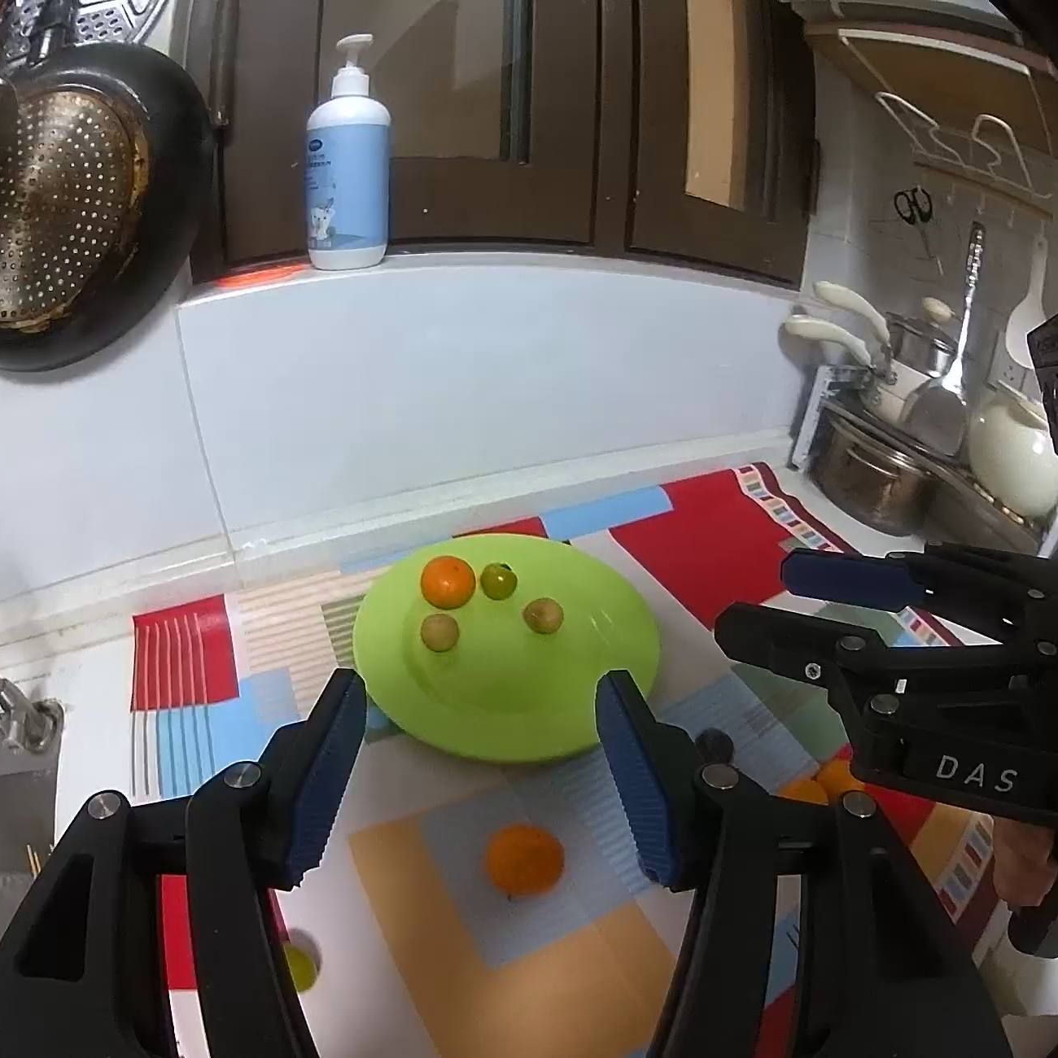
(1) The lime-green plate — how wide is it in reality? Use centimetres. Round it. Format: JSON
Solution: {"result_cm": 21}
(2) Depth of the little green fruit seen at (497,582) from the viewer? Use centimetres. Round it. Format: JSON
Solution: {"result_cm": 38}
